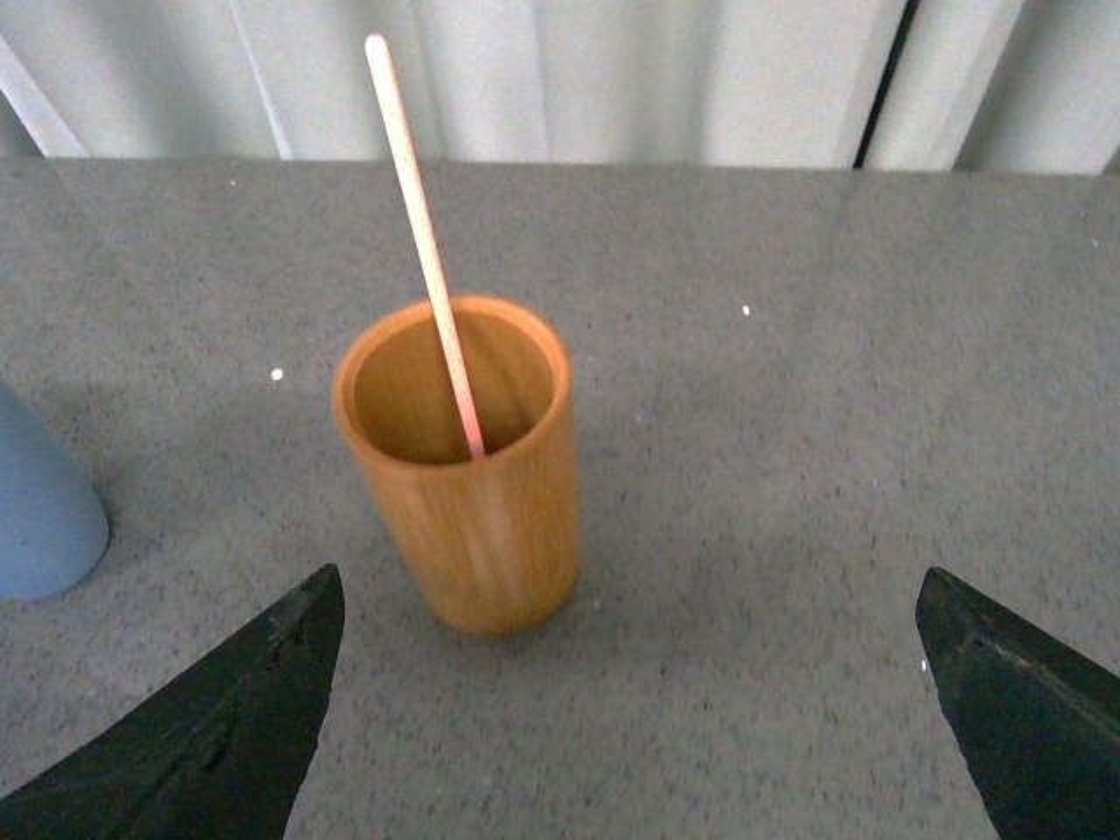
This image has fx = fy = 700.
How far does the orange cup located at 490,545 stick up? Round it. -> 13 centimetres.
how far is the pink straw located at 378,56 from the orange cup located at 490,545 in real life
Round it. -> 16 centimetres.
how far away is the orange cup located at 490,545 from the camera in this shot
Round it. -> 24 centimetres.
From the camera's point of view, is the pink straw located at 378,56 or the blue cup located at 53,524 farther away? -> The blue cup.
